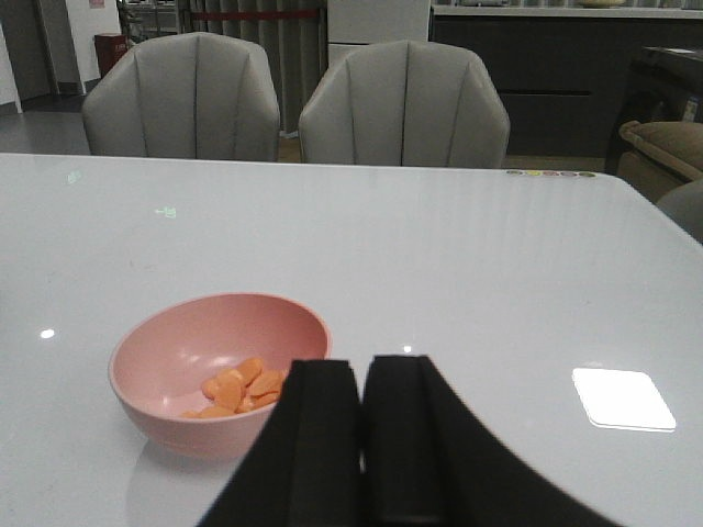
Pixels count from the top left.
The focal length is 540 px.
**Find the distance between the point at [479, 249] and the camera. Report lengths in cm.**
61.4 cm.

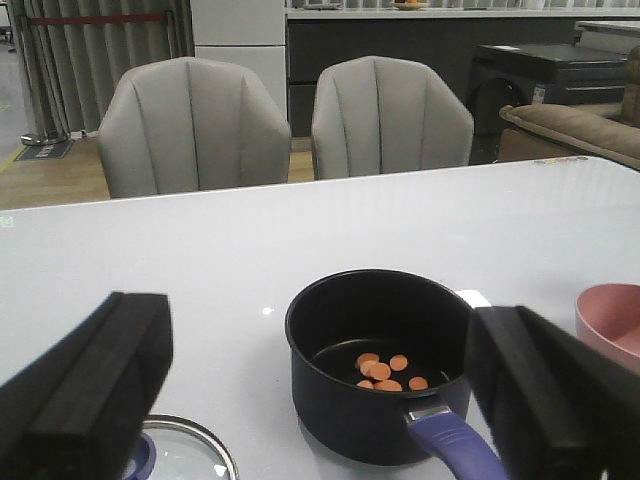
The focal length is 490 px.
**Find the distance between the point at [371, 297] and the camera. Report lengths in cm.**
50.0 cm.

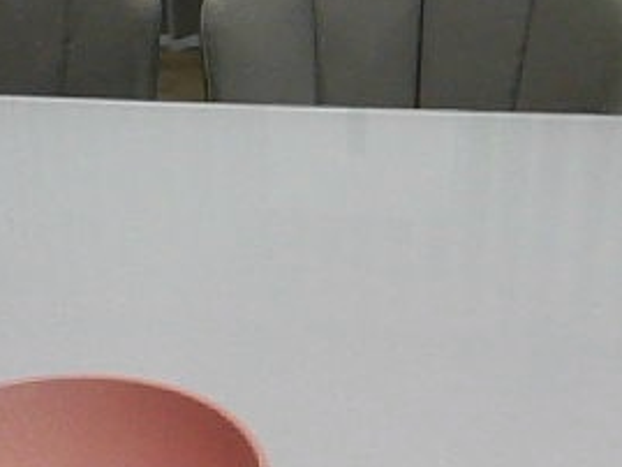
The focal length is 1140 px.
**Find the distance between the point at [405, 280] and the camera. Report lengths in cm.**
61.5 cm.

